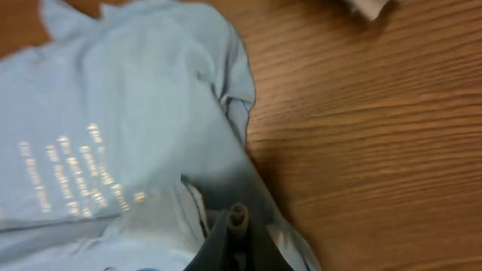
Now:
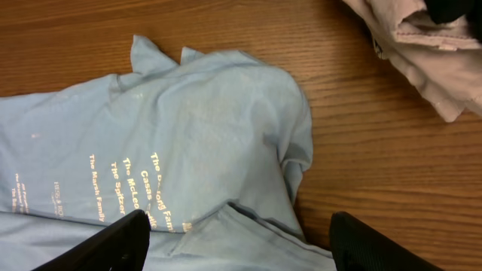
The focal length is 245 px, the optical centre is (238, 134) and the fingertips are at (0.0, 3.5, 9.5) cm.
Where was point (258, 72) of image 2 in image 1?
[180, 10]
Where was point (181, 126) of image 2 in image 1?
[112, 86]
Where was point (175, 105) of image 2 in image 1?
[100, 62]
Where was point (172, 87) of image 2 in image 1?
[93, 45]
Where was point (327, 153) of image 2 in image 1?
[270, 87]
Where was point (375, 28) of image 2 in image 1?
out of view
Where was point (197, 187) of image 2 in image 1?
[142, 149]
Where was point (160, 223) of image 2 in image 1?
[109, 200]
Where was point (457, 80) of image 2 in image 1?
out of view
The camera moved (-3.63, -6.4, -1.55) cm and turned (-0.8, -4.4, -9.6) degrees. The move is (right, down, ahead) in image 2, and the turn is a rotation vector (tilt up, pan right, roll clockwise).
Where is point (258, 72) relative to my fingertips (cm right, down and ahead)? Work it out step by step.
In image 1: (180, 10)
Lens distortion: small
Without the rotation = (180, 10) rotated by (0.8, 4.4, 9.6) degrees = (221, 1)
Disparity in y = 1 - 72 = -71 px
Pixels from centre = 1 - 134 = -133 px
Depth = (focal length * move down - pixels from centre * move ahead) / disparity = (245 * (-6.4) - (-133) * (-1.55)) / (-71) = (-1568 - 206.15) / (-71) = -1774.15 / (-71) = 25.0 cm
Right of the camera = (x - centre x) * depth / focal length = (258 - 238) * 25.0 / 245 = 2.0 cm
Down from the camera = (y - centre y) * depth / focal length = (72 - 134) * 25.0 / 245 = -6.3 cm
From the fingertips = (right, down, depth) - fingertips = (2.0, -6.3, 25.0) - (0.0, 3.5, 9.5) = (2.0, -9.8, 15.5) cm
Between the fingers? no
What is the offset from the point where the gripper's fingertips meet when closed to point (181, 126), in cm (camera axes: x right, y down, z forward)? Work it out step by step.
In image 1: (112, 86)
Lens distortion: small
Without the rotation = (112, 86) rotated by (0.8, 4.4, 9.6) degrees = (144, 66)
Disparity in y = 66 - 126 = -60 px
Pixels from centre = 66 - 134 = -68 px
Depth = (focal length * move down - pixels from centre * move ahead) / disparity = (245 * (-6.4) - (-68) * (-1.55)) / (-60) = (-1568 - 105.4) / (-60) = -1673.4 / (-60) = 27.9 cm
Right of the camera = (x - centre x) * depth / focal length = (181 - 238) * 27.9 / 245 = -6.5 cm
Down from the camera = (y - centre y) * depth / focal length = (126 - 134) * 27.9 / 245 = -0.9 cm
From the fingertips = (right, down, depth) - fingertips = (-6.5, -0.9, 27.9) - (0.0, 3.5, 9.5) = (-6.5, -4.4, 18.4) cm
Between the fingers? no
